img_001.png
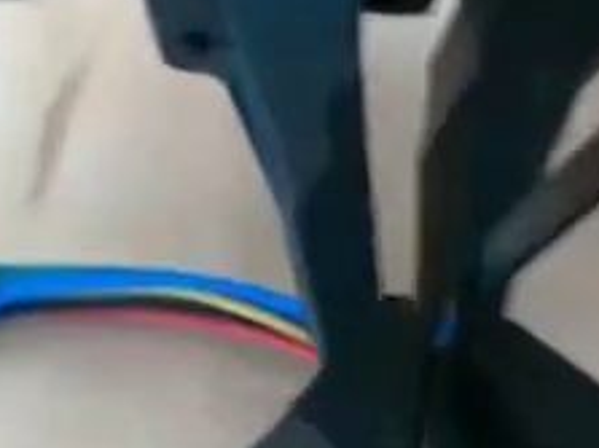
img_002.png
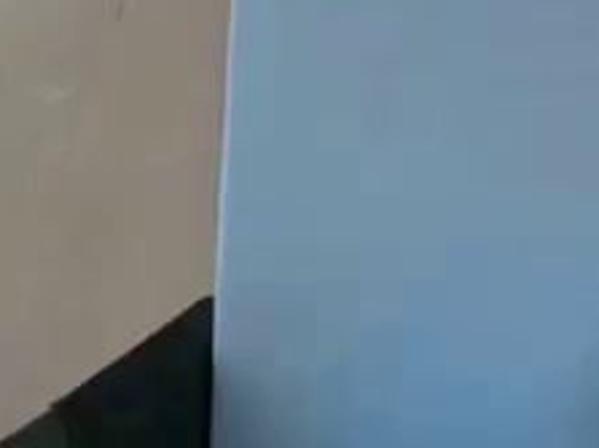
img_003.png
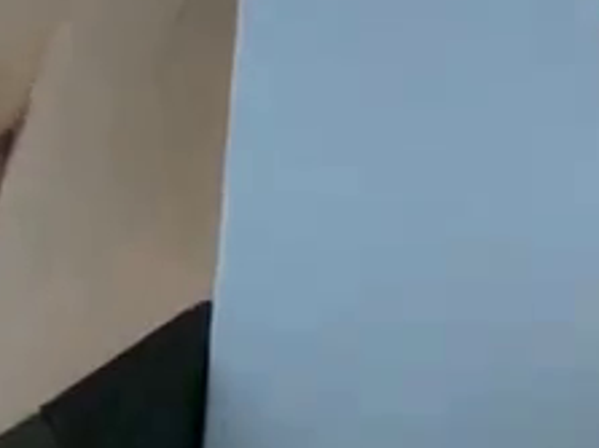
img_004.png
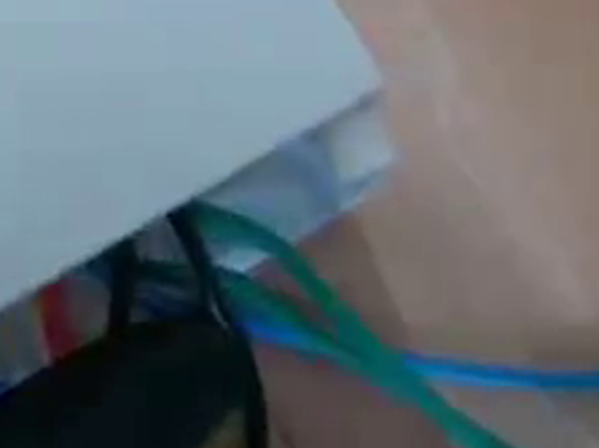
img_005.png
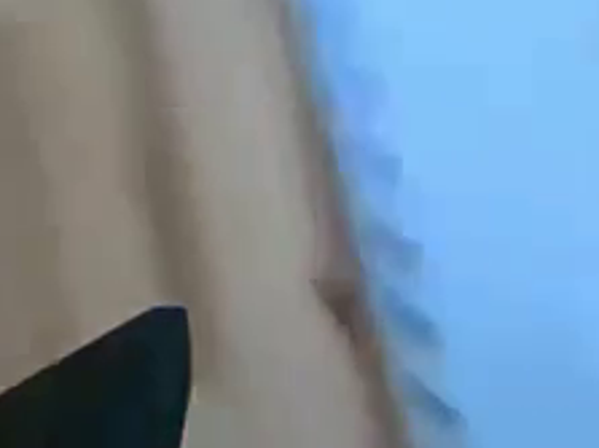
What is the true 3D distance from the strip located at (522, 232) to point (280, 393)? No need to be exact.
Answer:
5 cm
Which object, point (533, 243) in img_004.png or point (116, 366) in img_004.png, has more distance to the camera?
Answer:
point (533, 243) in img_004.png
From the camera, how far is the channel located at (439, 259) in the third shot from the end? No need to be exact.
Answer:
10 cm
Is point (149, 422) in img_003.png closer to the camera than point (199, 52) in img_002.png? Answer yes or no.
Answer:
yes
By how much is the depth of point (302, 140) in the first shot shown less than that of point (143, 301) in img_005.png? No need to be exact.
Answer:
6 cm
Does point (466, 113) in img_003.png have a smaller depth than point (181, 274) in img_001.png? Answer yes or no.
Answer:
yes
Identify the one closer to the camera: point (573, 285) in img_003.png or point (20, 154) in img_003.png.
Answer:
point (573, 285) in img_003.png
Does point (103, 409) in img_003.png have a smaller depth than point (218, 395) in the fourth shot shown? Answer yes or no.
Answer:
yes
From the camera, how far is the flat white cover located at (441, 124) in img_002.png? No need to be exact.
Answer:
9 cm
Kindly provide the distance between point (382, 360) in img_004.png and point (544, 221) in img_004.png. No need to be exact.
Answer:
3 cm
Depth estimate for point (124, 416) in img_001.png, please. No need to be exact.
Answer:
16 cm
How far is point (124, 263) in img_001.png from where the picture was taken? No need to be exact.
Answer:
18 cm
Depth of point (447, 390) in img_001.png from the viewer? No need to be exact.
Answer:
10 cm
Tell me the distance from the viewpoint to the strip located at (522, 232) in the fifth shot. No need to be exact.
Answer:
16 cm
